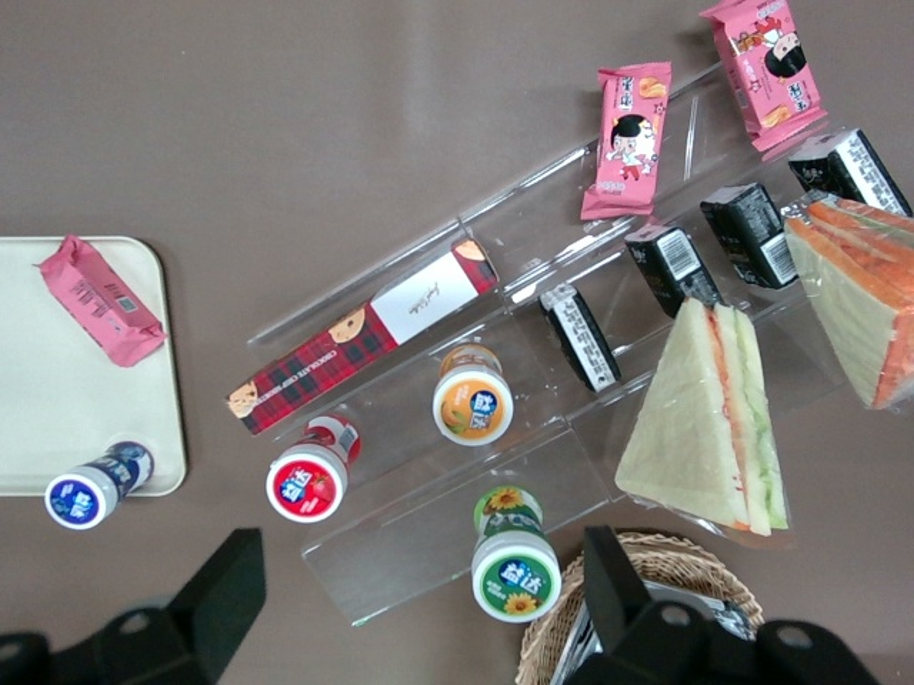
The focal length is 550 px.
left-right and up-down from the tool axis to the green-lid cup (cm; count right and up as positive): +4, -11
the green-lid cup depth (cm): 33
